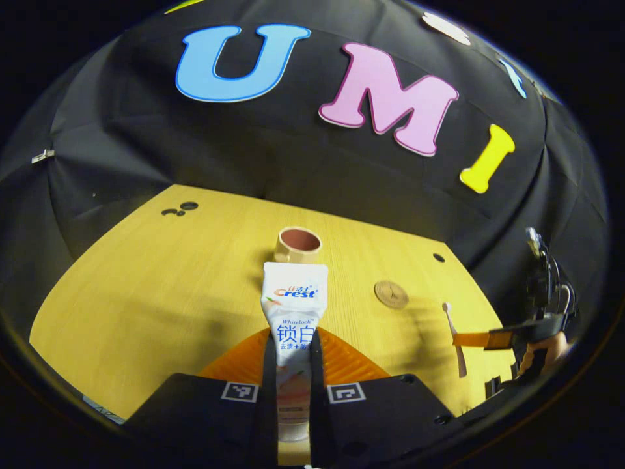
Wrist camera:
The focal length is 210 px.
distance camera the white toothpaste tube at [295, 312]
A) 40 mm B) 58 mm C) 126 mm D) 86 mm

C)

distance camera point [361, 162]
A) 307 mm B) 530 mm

B)

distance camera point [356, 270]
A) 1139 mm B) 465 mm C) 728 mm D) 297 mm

B)

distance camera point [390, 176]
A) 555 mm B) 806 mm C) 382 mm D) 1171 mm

A)

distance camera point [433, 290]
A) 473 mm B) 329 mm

A)

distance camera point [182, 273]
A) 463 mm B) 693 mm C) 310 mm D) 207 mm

C)

